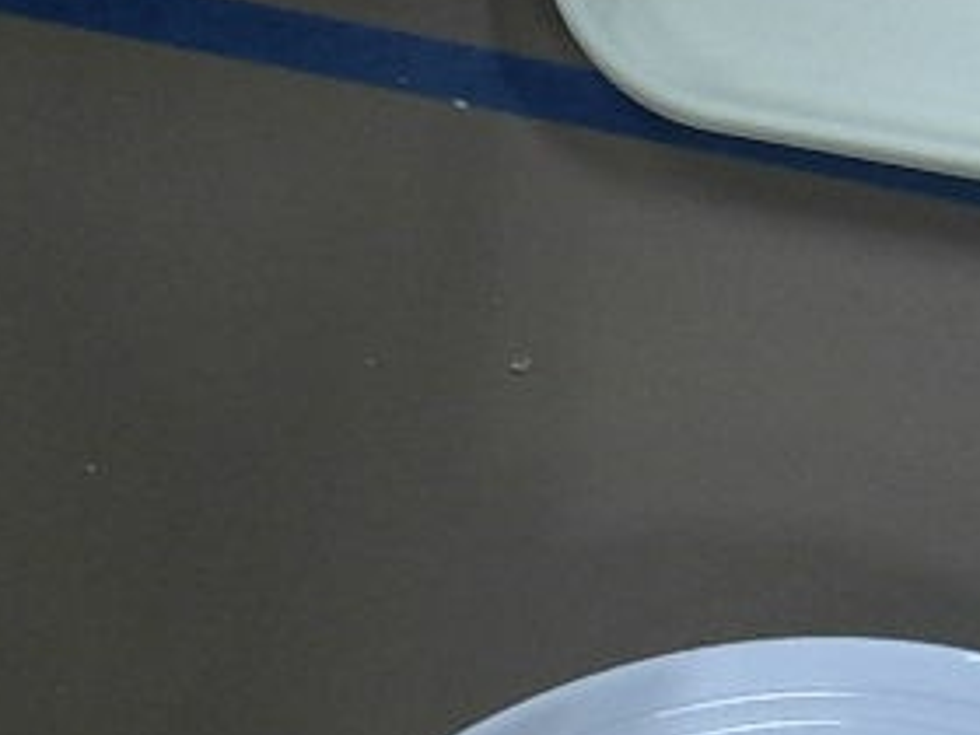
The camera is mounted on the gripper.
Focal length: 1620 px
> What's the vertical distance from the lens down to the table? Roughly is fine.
The camera is at 27 centimeters.
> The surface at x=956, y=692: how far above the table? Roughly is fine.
It's 3 centimeters up.
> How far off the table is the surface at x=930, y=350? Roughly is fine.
It's 0 centimeters up.
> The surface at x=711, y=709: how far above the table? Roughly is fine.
It's 3 centimeters up.
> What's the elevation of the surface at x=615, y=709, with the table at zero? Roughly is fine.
It's 3 centimeters up.
